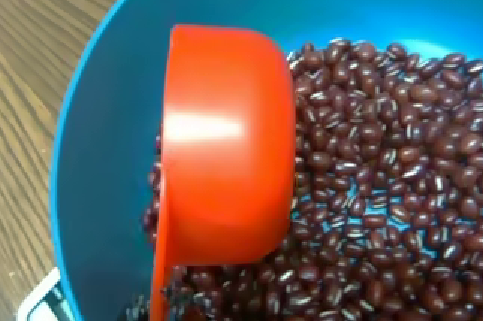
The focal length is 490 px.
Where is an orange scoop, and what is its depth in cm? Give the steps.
Location: (228, 93)
Opposite edges: (161, 185), (291, 194)
Size in pixels = √((291 − 161)² + (194 − 185)²) = 130 px
True size ≈ 2.9 cm
Distance from the camera = focal length × true size / size in pixels = 490 × 2.9 / 130 = 10.9 cm
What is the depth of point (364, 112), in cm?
16.6
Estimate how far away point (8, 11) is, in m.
0.307
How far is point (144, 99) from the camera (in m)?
0.165
